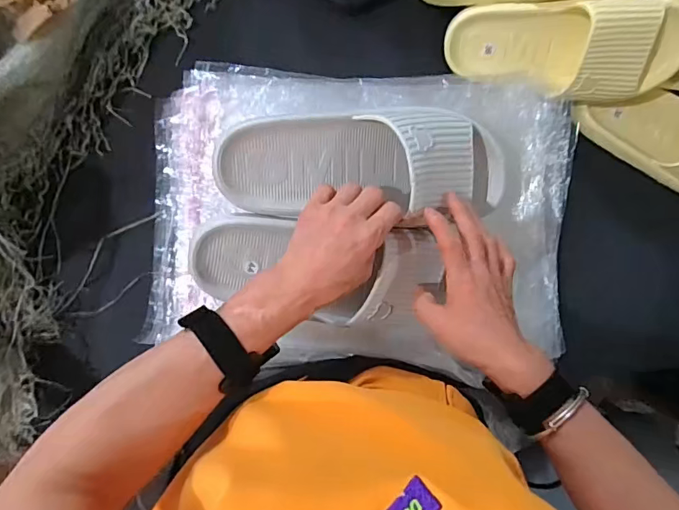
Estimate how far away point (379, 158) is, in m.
0.381
